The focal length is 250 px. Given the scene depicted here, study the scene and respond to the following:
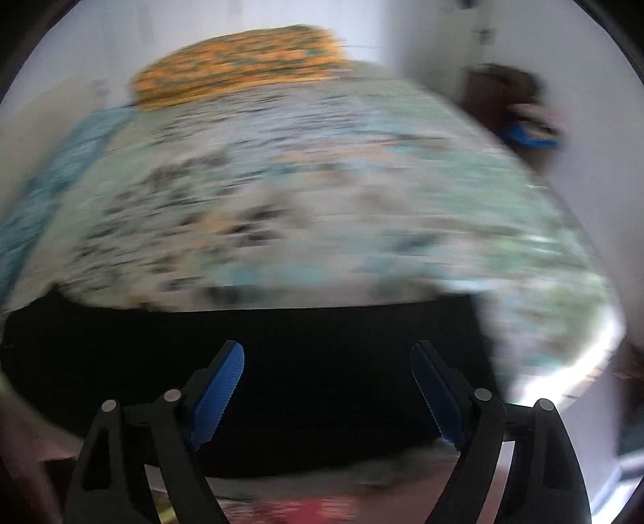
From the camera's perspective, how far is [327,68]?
0.74 metres

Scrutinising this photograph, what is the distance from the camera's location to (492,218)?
1.008 ft

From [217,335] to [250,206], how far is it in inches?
7.72

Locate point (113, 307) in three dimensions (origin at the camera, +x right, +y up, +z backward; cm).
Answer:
(-28.6, -4.1, -24.4)

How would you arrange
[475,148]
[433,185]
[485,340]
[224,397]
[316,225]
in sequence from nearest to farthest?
[224,397]
[485,340]
[316,225]
[433,185]
[475,148]

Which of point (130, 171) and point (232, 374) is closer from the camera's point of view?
point (232, 374)

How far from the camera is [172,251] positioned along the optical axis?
0.974 feet

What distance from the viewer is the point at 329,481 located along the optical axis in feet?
0.49

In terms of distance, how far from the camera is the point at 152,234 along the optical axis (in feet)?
1.06

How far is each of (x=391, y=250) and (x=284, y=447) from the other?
0.757 ft

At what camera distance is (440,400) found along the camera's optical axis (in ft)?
0.25

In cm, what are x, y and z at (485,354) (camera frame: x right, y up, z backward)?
(15.7, -7.6, -19.7)

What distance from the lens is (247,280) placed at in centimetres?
26.2

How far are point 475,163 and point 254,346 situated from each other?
1.656 ft

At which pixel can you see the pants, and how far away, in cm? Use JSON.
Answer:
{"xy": [281, 362], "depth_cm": 20.3}

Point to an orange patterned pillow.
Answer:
(237, 60)

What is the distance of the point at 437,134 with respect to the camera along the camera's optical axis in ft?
1.51

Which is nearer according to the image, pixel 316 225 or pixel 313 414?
pixel 313 414

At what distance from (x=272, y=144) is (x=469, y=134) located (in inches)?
19.02
